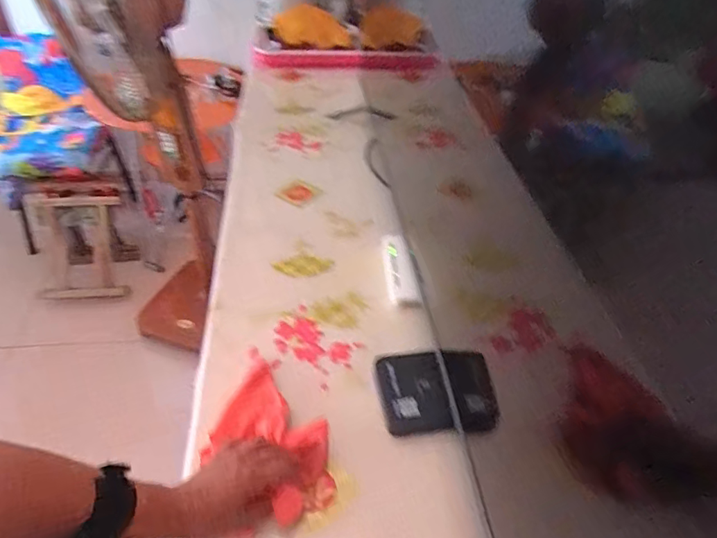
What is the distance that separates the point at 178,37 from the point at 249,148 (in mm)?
952

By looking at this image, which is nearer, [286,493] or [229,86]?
[286,493]

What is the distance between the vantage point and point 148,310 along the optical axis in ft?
5.54

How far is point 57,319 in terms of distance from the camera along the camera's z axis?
1741 mm

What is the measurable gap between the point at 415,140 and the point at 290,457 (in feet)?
2.78

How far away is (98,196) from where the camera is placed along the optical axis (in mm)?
1739

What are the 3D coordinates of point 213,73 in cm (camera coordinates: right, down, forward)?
(-49.9, -67.7, 174.9)

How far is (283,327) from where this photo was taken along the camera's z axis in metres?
0.73

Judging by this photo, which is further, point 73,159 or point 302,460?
point 73,159

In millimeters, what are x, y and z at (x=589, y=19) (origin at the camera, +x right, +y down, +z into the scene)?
(594, -641, 1301)

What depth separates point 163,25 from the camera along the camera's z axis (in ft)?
3.70

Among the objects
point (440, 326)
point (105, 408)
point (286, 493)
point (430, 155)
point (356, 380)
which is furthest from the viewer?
point (105, 408)

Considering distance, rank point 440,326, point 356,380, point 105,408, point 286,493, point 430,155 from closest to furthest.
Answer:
point 286,493, point 356,380, point 440,326, point 430,155, point 105,408

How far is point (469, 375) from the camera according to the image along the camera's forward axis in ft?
2.14

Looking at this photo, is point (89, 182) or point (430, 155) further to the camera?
point (89, 182)

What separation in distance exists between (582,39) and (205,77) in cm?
119.2

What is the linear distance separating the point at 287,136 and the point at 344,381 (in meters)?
0.69

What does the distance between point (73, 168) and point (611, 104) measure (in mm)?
2133

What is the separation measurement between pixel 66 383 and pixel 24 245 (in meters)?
0.66

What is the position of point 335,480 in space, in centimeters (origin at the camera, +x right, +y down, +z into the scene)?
(-2.5, 23.3, 55.8)

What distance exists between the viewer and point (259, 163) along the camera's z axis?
110.7cm

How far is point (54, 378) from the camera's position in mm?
1672

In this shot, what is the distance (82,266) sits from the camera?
1945mm
